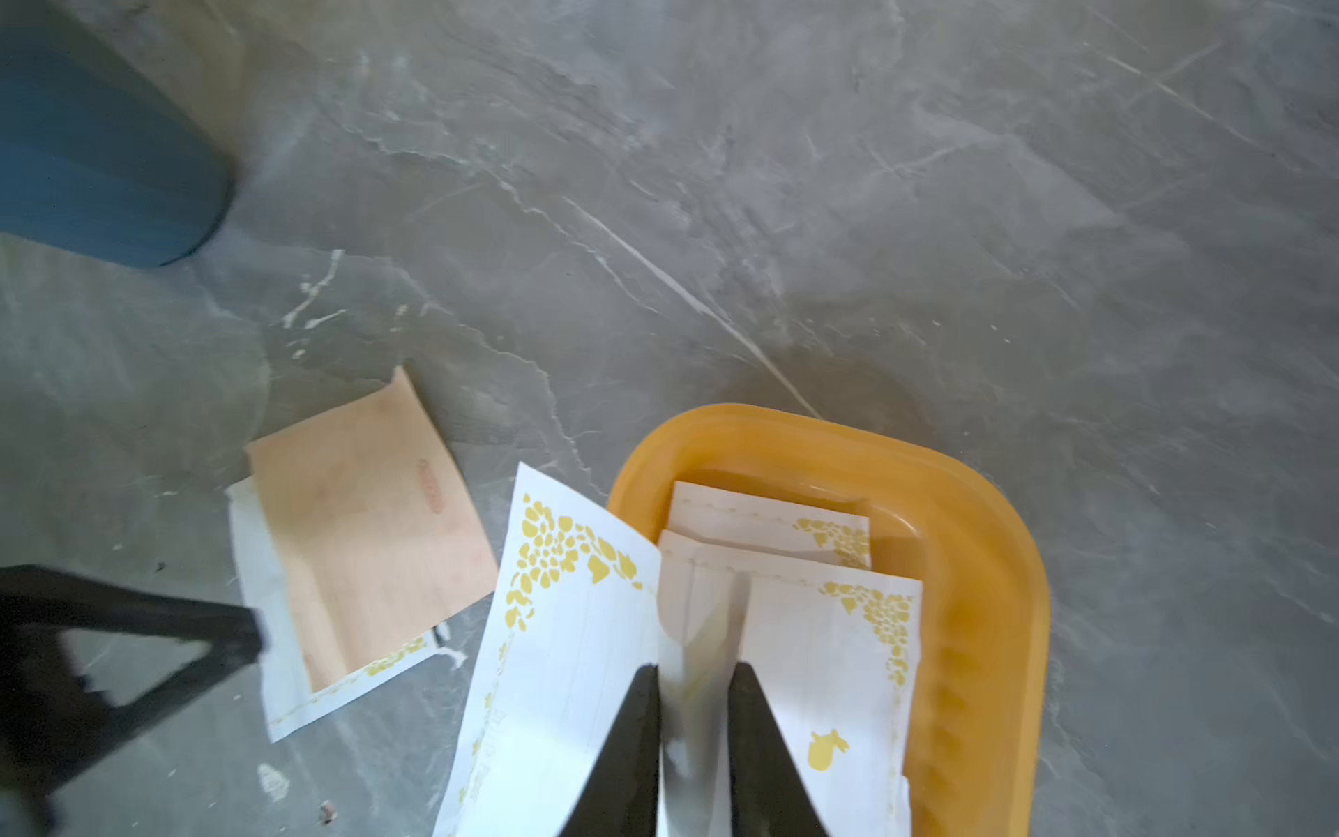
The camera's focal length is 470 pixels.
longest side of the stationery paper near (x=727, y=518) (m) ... 0.098
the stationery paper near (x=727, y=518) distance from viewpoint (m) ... 0.236
